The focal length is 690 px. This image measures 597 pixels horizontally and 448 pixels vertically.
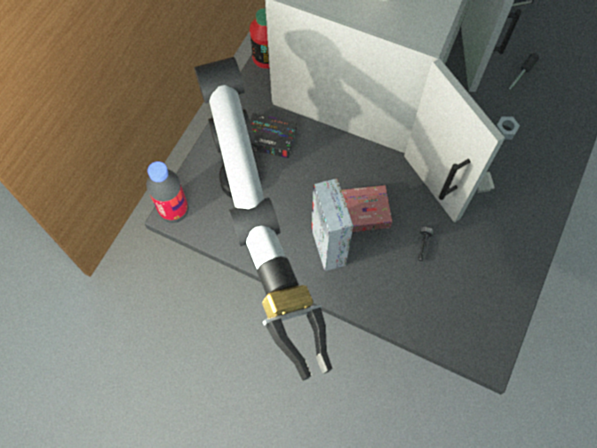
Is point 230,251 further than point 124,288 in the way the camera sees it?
No

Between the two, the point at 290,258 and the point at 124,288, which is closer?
the point at 290,258

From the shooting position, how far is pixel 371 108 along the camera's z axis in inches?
48.23

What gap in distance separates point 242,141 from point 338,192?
174 millimetres

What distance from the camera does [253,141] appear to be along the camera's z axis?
111.2 centimetres

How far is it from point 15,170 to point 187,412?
0.79m

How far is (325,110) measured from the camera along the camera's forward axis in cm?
129.5

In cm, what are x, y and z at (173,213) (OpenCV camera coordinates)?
(-21.9, -1.8, 122.1)

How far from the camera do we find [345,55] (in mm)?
1120

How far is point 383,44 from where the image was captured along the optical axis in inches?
41.56

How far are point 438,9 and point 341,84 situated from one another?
8.50 inches

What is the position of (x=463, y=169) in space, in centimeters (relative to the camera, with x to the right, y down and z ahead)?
(27.1, -9.0, 111.5)

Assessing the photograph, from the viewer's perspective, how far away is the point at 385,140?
1.30 metres

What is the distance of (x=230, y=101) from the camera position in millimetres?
1010

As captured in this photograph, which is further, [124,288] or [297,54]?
[124,288]

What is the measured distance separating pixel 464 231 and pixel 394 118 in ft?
0.80

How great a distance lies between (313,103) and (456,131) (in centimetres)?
32.2

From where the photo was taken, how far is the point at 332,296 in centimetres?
120.3

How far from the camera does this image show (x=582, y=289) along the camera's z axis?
6.522ft

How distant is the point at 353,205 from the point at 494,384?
39.4 cm

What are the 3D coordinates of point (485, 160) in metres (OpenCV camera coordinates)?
(0.286, -0.097, 1.035)
